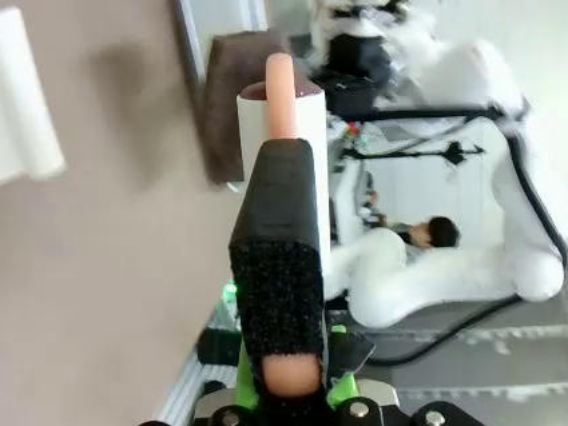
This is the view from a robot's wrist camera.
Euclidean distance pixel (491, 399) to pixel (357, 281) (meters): 2.90
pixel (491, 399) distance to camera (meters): 3.21
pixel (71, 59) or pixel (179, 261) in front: pixel (71, 59)
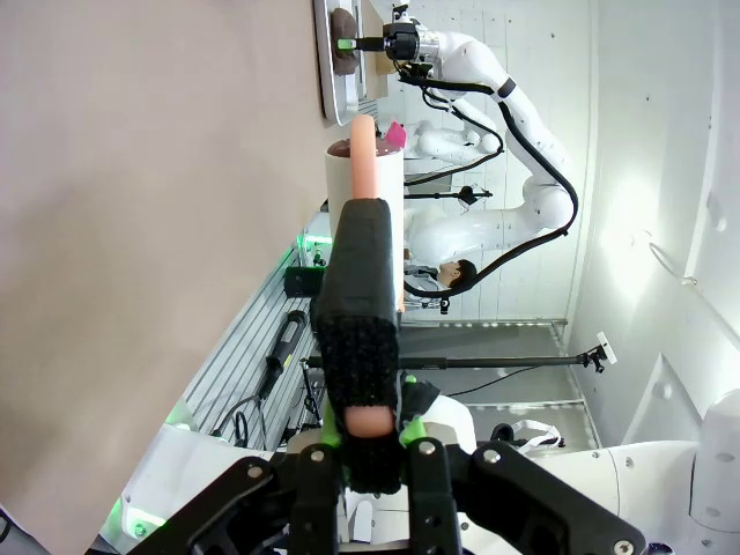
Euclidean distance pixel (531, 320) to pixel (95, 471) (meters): 4.91
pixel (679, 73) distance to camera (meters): 2.04
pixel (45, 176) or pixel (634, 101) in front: pixel (45, 176)
